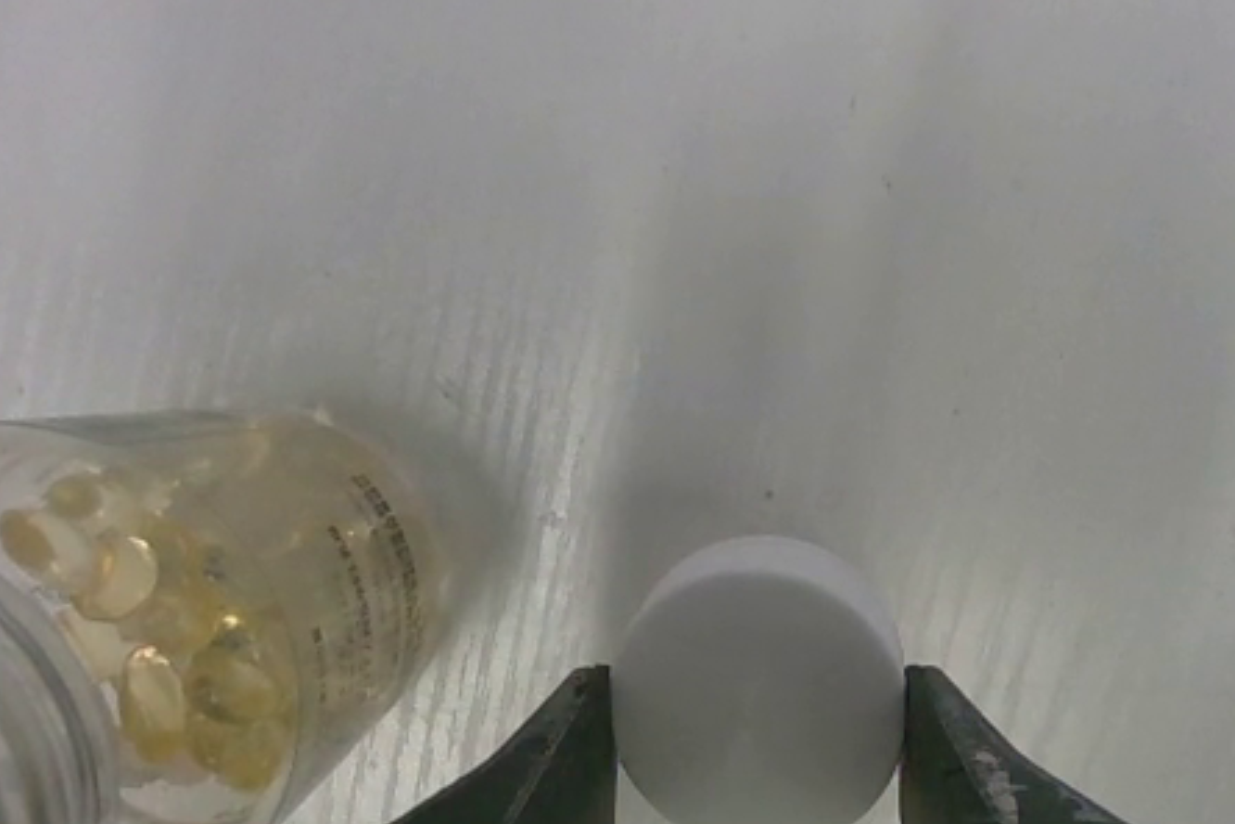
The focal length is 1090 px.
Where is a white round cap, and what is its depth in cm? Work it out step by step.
Pixel: (755, 677)
Endpoints: (613, 694), (902, 694)
Size in the image = 902 - 613 = 289 px
Physical size: about 3.6 cm
Depth = focal length * physical size / size in the image = 1090 * 3.6 / 289 = 13.6 cm
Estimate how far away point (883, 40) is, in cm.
15.3
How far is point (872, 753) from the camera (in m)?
0.137
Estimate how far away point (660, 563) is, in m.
0.161
